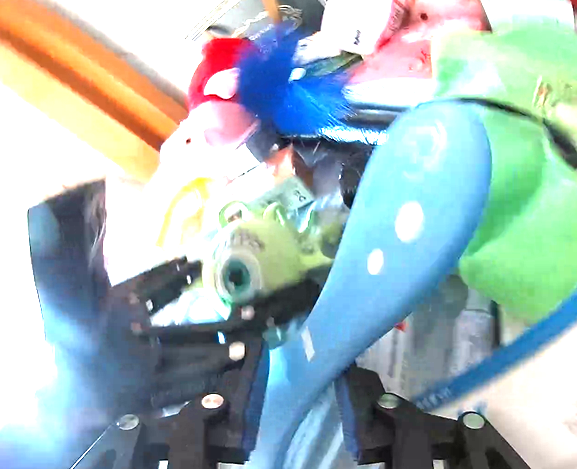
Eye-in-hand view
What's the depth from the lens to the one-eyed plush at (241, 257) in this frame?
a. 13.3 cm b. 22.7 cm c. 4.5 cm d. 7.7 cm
a
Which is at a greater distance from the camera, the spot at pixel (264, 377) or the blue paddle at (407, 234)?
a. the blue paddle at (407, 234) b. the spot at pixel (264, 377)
b
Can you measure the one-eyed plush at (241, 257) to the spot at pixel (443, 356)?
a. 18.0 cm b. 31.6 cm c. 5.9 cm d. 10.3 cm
d
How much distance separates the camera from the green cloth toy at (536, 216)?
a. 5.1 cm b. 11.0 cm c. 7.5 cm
c
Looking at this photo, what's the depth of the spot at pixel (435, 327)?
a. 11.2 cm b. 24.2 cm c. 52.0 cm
a
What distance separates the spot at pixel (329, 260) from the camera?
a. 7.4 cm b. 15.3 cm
b
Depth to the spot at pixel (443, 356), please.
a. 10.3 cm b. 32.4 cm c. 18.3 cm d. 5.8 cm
a
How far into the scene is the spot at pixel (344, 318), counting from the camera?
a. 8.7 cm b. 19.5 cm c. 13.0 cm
a
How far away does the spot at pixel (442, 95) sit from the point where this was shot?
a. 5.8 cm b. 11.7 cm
b
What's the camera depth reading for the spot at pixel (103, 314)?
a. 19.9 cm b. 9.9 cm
b
